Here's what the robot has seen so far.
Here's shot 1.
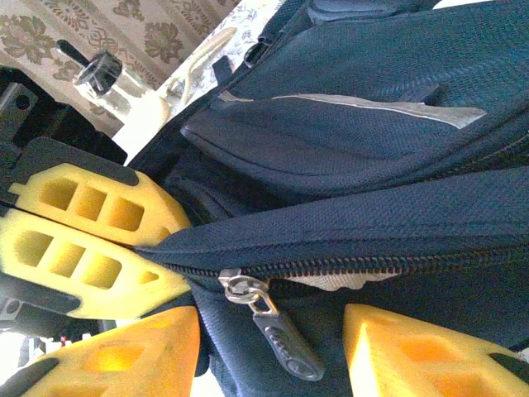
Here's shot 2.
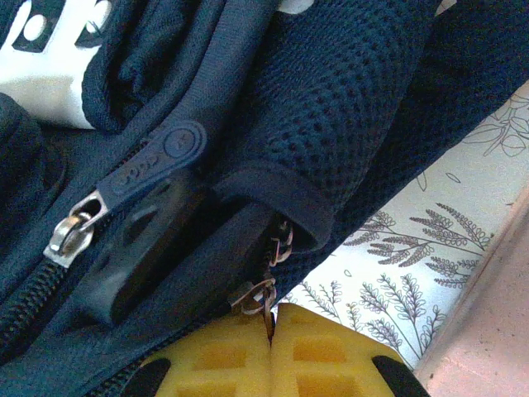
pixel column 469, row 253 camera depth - 0.14 m
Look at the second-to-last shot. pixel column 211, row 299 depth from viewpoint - 0.10 m
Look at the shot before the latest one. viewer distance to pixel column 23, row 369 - 0.06 m
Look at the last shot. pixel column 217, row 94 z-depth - 0.11 m
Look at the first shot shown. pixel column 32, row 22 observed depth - 0.46 m
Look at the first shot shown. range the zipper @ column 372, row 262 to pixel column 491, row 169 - 0.04 m
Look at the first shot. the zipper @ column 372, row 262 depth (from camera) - 0.08 m
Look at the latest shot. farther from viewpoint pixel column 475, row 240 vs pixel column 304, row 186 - pixel column 475, row 240
